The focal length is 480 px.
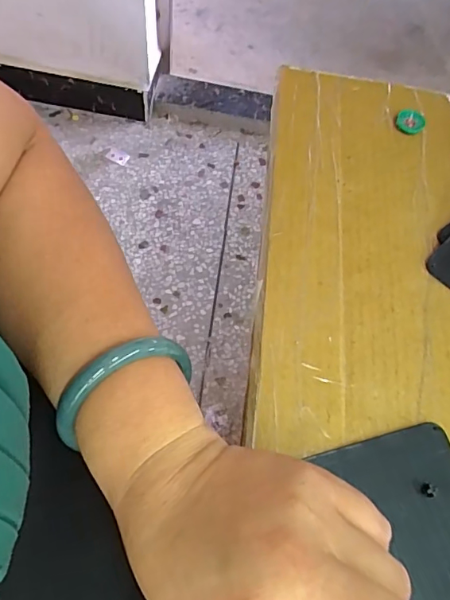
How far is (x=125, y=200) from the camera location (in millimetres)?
1217

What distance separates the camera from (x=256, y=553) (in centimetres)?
16.4

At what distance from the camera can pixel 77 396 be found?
221 millimetres

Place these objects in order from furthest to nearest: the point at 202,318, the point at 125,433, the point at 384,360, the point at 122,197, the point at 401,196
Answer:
the point at 122,197
the point at 202,318
the point at 401,196
the point at 384,360
the point at 125,433

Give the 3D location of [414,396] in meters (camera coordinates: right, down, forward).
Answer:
(0.104, 0.053, 0.264)

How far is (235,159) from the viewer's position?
4.217ft

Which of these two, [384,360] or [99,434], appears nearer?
[99,434]

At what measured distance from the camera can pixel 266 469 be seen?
196 mm

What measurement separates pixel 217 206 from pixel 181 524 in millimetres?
1091

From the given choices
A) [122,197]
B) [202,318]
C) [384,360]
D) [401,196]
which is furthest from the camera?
[122,197]

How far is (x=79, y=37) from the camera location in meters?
1.110

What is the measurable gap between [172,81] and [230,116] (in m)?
0.189

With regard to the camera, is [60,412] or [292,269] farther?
[292,269]

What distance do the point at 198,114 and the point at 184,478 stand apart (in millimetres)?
1251

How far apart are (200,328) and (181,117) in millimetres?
608

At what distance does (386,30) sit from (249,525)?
1.783m

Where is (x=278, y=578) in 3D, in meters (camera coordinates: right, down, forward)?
(0.017, 0.091, 0.157)

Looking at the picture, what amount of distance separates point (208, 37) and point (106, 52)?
0.465m

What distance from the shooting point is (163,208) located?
121.8 cm

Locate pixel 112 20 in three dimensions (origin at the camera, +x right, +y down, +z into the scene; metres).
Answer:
(-0.245, -0.609, 1.049)

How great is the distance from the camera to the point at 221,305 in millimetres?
1116

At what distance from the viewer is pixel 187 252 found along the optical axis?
117.3 centimetres

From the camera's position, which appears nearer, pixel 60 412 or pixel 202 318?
pixel 60 412
